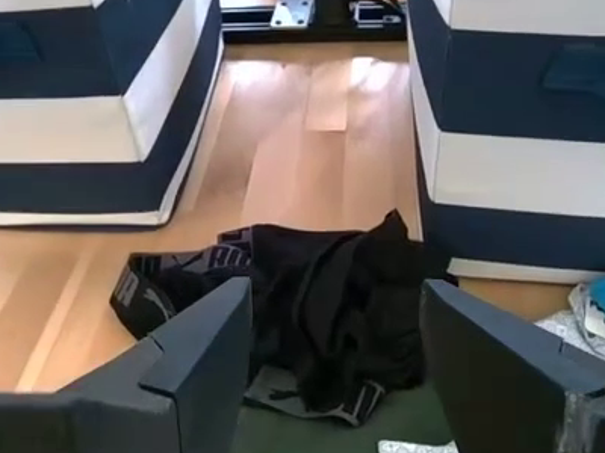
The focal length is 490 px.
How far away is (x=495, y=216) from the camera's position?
0.338m

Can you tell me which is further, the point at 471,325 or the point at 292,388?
the point at 292,388

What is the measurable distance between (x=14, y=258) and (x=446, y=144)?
40.1cm

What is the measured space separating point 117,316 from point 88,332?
0.106 ft

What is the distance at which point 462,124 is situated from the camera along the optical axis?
27.3cm

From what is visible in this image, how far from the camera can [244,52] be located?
68.0 centimetres

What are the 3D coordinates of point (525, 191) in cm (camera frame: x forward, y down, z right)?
(31.3, -2.2, 14.0)

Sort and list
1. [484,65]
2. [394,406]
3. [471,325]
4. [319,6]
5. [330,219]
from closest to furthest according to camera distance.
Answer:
1. [471,325]
2. [484,65]
3. [394,406]
4. [330,219]
5. [319,6]

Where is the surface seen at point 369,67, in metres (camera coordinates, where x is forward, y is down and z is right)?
(0.636, -0.207, 0.087)

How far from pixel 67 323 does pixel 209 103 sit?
11.84 inches

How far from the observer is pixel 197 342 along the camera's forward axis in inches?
2.86

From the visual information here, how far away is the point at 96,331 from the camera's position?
39.4cm

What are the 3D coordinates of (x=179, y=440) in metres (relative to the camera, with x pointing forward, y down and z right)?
(0.060, 0.027, -0.015)

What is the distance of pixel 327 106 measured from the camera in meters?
0.585

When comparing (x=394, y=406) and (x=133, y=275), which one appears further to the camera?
(x=133, y=275)

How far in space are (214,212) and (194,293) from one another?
127 mm

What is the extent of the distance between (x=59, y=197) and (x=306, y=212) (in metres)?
0.226

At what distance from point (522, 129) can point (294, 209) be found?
243 mm

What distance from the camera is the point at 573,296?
37.5 centimetres

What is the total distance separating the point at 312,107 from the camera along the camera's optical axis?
23.00 inches

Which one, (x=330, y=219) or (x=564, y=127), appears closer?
(x=564, y=127)

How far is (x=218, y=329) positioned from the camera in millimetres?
78

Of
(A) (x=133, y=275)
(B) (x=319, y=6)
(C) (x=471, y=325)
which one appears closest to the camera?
(C) (x=471, y=325)
